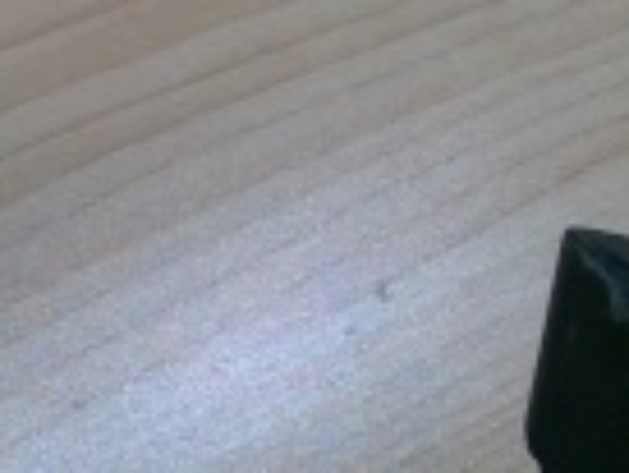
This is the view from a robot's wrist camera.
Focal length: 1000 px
Operator: In the actual world, the point at <511, 48> is how far from the point at <2, 29>, in m? Round it.
Robot: 0.09 meters
Operator: i need the depth for the point at <268, 378>
(Unit: m) Round it.
Robot: 0.14 meters
Operator: What's the range from the camera to the point at <2, 29>, in m? Round it.
Robot: 0.16 meters
Operator: I'm trying to figure out if the point at <227, 16> or the point at <71, 163> is closer to the camera. Which?
Robot: the point at <71, 163>
Operator: What depth would a depth sensor at the camera report for the point at <511, 48>, in m? Round it.
Robot: 0.19 meters
Operator: How far does the camera sit from the point at <580, 80>, in m? Round it.
Robot: 0.19 meters
Operator: I'm wondering how far the point at <71, 163> is from the point at <227, 16>. (Unit: m) Round it.
Robot: 0.04 meters
